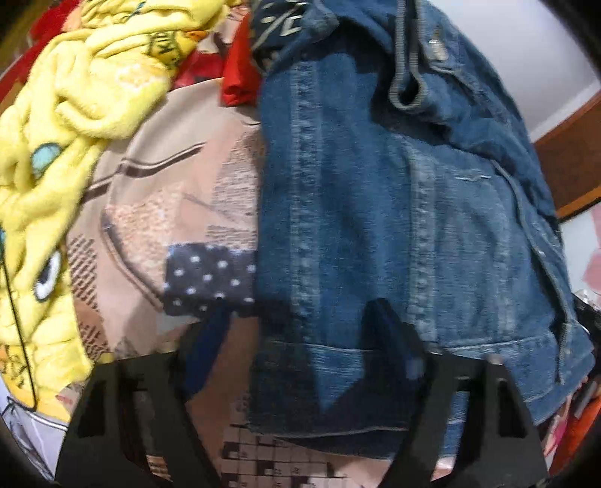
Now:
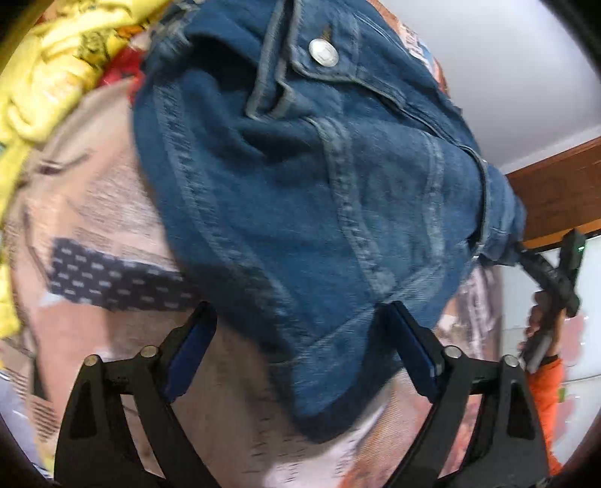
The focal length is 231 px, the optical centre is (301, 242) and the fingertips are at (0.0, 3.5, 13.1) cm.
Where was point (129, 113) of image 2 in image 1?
[226, 110]
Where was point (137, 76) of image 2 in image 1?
[221, 75]
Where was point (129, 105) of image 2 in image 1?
[219, 104]
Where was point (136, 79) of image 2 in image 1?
[224, 78]
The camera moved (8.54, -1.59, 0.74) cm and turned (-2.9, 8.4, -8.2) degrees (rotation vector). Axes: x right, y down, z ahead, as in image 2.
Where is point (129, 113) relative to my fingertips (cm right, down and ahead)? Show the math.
Same point in image 1: (226, 110)
Lens distortion: too large to triangulate
Depth ≈ 13.9 cm
Right of the camera ≈ -15.4 cm
Down from the camera ≈ -11.6 cm
From the fingertips = (right, down, depth) − fingertips = (-15.4, -11.6, 13.9) − (0.0, 3.5, 13.1) = (-15.4, -15.1, 0.8) cm
If I closed now, would that point be between the fingertips? no
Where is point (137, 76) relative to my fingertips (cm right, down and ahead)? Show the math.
Same point in image 1: (221, 75)
Lens distortion: too large to triangulate
Depth ≈ 13.6 cm
Right of the camera ≈ -16.0 cm
Down from the camera ≈ -16.2 cm
From the fingertips = (right, down, depth) − fingertips = (-16.0, -16.2, 13.6) − (0.0, 3.5, 13.1) = (-16.0, -19.7, 0.5) cm
If I closed now, would that point be between the fingertips? no
